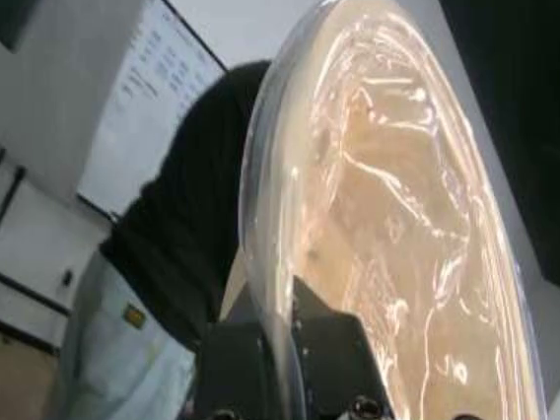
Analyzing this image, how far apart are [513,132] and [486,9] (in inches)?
40.58

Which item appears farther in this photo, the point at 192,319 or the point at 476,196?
the point at 192,319

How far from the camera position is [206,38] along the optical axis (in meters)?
2.875

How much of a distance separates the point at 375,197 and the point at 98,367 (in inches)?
38.07

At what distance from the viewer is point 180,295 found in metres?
1.050

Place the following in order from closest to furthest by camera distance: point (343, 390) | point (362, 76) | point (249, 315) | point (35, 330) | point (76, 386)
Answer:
point (343, 390), point (249, 315), point (362, 76), point (76, 386), point (35, 330)

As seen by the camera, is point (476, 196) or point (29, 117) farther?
point (29, 117)

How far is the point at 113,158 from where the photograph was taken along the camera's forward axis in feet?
8.430

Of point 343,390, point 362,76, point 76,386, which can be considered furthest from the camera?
point 76,386

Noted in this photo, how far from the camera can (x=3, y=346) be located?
93.65 inches

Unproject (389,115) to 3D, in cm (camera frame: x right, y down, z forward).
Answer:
(4.5, -2.9, 20.8)

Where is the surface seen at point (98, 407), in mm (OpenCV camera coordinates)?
(-411, 335, 1025)

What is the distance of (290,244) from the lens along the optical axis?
13.1cm

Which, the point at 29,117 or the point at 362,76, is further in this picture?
the point at 29,117

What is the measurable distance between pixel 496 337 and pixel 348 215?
77 mm

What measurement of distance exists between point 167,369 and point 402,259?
94.2cm

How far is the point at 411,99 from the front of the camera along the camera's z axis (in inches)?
8.28

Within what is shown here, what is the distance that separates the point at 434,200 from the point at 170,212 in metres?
0.900

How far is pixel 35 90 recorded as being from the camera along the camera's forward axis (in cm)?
141.7

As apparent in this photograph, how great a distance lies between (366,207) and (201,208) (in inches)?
34.52

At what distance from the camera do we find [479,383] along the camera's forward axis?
0.681ft

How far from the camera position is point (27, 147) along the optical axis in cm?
150.0

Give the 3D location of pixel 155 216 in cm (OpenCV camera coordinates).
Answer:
(-28.1, 1.2, 106.4)
